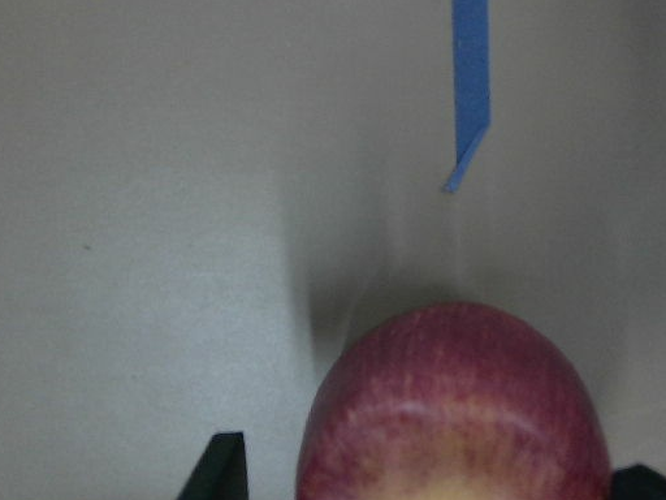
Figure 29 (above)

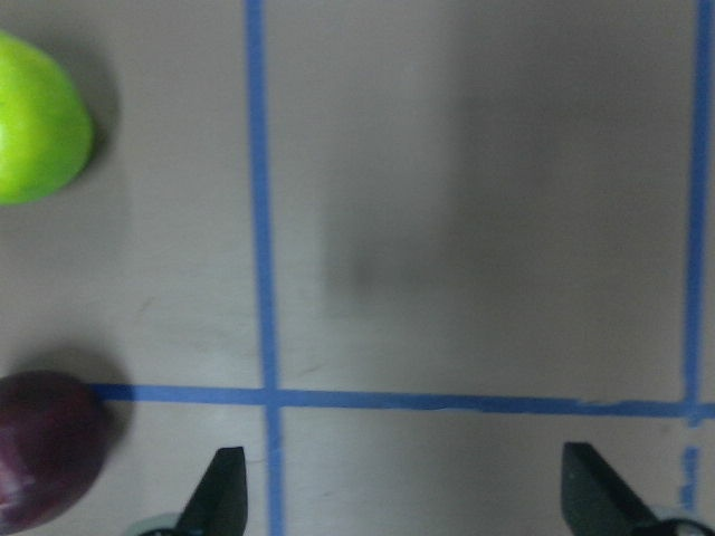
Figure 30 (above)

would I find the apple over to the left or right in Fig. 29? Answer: right
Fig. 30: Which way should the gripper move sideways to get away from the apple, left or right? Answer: right
